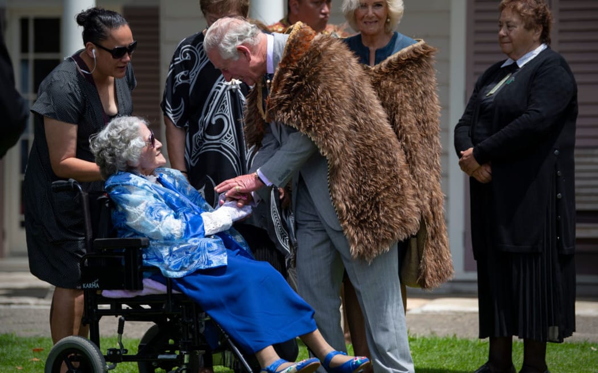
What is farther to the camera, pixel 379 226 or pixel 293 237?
pixel 293 237

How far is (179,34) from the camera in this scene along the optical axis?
639 inches

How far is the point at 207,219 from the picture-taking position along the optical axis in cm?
791

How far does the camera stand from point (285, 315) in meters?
7.65

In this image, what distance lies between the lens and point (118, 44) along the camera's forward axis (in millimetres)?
8789

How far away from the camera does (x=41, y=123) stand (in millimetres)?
8812

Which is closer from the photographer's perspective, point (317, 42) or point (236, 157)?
point (317, 42)

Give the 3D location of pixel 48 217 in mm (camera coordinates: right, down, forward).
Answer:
(-1166, 145, 8680)

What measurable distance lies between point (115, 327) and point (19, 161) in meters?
6.86

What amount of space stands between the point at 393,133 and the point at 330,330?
2.93 feet

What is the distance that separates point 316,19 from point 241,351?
12.6 feet

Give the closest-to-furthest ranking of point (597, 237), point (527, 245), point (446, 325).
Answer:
1. point (527, 245)
2. point (446, 325)
3. point (597, 237)

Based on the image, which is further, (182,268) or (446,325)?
(446,325)

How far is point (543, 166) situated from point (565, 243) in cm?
39

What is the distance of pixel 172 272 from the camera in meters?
7.54

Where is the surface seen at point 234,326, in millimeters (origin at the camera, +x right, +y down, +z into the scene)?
(-259, 561, 7473)

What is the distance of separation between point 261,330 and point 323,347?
0.36 m

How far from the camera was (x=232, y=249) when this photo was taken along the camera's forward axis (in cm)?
814

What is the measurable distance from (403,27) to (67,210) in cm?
739

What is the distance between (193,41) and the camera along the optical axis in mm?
9633

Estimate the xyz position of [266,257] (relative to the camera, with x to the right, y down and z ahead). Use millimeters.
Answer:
(-159, 344, 9031)

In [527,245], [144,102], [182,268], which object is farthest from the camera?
[144,102]

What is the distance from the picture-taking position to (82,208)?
780cm
